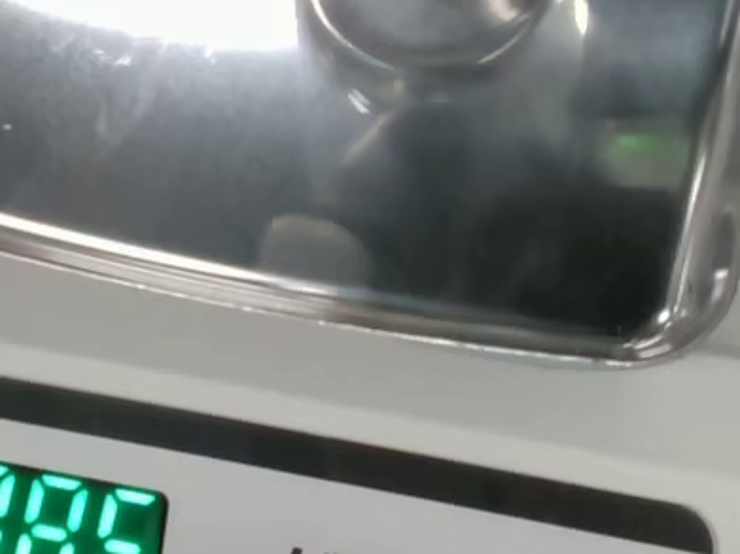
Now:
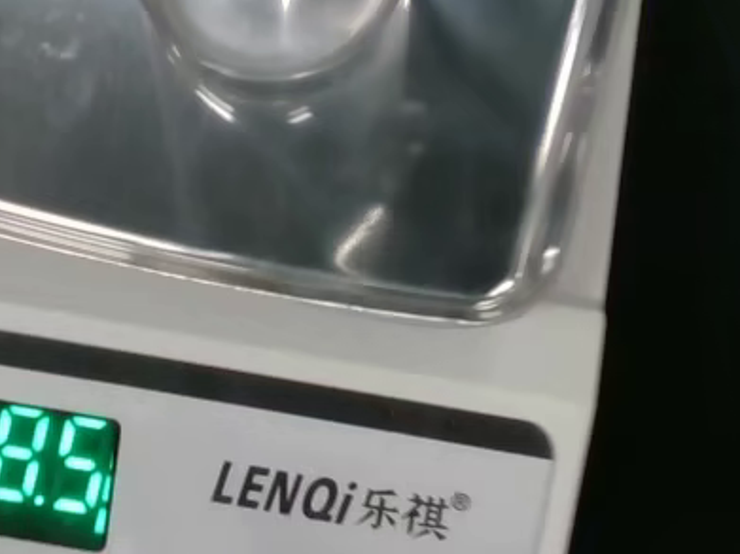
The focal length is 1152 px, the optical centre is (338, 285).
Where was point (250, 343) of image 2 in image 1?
[329, 400]
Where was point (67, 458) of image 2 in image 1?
[107, 541]
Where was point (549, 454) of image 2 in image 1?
[709, 548]
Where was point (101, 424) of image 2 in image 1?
[147, 499]
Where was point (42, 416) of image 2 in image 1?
[80, 489]
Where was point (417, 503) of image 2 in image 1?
out of view
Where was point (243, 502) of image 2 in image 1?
out of view
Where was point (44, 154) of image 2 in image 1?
[91, 169]
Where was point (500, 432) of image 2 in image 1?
[643, 518]
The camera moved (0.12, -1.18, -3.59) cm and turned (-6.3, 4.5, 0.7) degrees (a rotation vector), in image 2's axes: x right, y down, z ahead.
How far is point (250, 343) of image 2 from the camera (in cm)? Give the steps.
In image 1: (329, 400)
Lens distortion: small
Without the rotation = (329, 400) rotated by (6.3, -4.5, -0.7) degrees = (239, 274)
Shift in y = 274 - 343 = -69 px
Pixels from centre = 274 - 285 = -11 px
Depth = (focal length · move down - pixels from centre · move ahead) / shift = (1152 · (-1.18) - (-11) · (-3.59)) / (-69) = (-1359.36 - 39.49) / (-69) = -1398.85 / (-69) = 20.3 cm
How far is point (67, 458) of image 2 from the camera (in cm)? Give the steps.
In image 1: (107, 541)
Lens distortion: small
Without the rotation = (107, 541) rotated by (6.3, -4.5, -0.7) degrees = (19, 418)
Shift in x = 19 - 67 = -48 px
Pixels from centre = 19 - 338 = -319 px
Depth = (focal length · move right - pixels from centre · move ahead) / shift = (1152 · 0.12 - (-319) · (-3.59)) / (-48) = (138.24 - 1145.21) / (-48) = -1006.97 / (-48) = 21.0 cm
